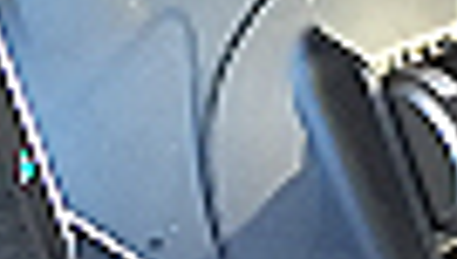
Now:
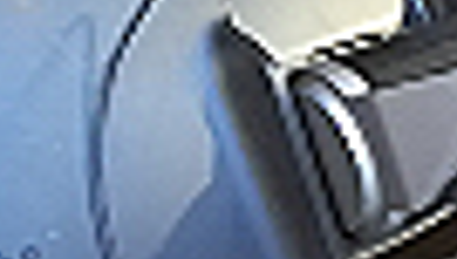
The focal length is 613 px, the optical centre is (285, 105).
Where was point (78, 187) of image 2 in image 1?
[190, 181]
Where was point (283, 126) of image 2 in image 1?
[378, 125]
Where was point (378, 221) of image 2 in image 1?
out of view
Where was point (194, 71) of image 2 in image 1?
[289, 74]
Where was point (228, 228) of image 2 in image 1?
[326, 219]
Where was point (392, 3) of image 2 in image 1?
out of view
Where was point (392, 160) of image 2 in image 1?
out of view
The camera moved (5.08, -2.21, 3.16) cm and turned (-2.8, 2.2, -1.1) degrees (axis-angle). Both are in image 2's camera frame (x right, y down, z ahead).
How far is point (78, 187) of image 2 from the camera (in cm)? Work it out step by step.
Same point in image 1: (190, 181)
Lens distortion: small
Corrected for the turn = (190, 181) rotated by (2.8, -2.2, 1.1) degrees = (165, 149)
Disparity in x = 165 − 78 = 87 px
Pixels from centre = 165 − 285 = -120 px
Depth = (focal length × move right − pixels from centre × move ahead) ÷ disparity = (613 × 5.08 − (-120) × 3.16) ÷ 87 = (3114.04 − (-379.2)) ÷ 87 = 3493.24 ÷ 87 = 40.2 cm
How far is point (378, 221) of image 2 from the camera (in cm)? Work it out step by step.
Same point in image 1: out of view, so can't triangulate
Estimated depth ≈ 40.9 cm
